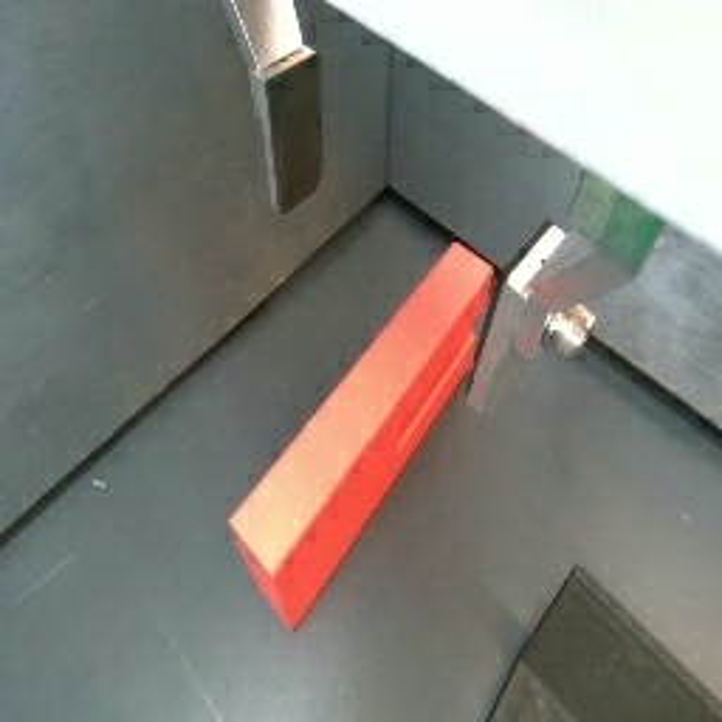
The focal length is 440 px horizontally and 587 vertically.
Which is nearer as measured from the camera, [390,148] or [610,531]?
[610,531]

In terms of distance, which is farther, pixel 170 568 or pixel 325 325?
pixel 325 325

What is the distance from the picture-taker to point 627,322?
26.0 cm

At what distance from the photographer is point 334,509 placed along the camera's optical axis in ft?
0.580

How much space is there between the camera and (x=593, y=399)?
0.853 feet

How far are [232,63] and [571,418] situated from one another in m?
0.258

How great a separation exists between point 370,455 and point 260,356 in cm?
11.6

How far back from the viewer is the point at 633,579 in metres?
0.212

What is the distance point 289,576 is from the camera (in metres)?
0.167

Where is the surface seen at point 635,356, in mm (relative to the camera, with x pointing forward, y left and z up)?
(257, -166, 3)

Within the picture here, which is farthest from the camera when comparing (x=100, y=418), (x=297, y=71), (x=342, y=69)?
(x=342, y=69)

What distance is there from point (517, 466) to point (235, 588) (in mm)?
154

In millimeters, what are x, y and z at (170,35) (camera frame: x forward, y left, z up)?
(250, 104, 141)

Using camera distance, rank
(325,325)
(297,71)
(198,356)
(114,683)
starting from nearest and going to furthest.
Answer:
1. (297,71)
2. (114,683)
3. (198,356)
4. (325,325)

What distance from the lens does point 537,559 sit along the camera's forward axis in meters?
0.217

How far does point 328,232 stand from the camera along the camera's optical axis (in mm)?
311

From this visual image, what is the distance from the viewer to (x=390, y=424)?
0.190 metres

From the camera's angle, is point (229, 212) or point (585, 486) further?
point (229, 212)

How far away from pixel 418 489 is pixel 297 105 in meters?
0.153

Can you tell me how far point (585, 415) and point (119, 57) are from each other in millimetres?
301

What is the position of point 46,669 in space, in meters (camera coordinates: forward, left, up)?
(0.196, 0.137, -0.103)

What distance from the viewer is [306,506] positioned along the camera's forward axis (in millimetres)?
164

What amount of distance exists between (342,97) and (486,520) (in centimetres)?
23.3
